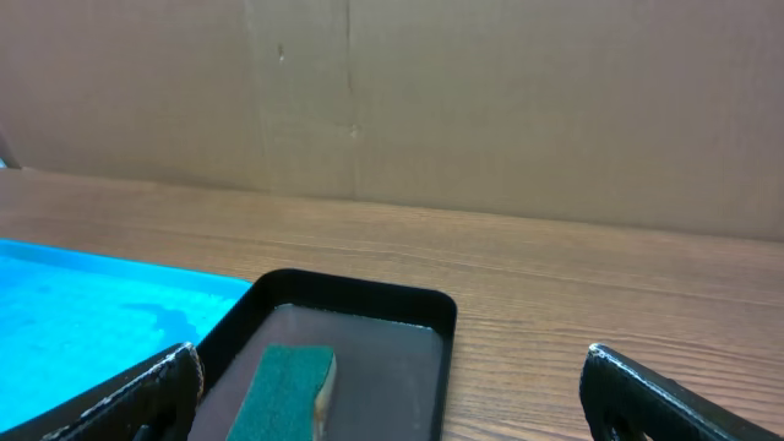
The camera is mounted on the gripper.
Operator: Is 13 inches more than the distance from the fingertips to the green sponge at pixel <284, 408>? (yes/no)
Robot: Yes
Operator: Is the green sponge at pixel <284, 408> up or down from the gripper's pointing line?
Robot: down
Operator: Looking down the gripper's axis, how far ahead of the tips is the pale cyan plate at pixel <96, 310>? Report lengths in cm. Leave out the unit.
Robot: 24.0
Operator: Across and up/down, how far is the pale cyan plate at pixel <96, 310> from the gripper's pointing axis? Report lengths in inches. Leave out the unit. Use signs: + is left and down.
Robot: 11.4, 6.7
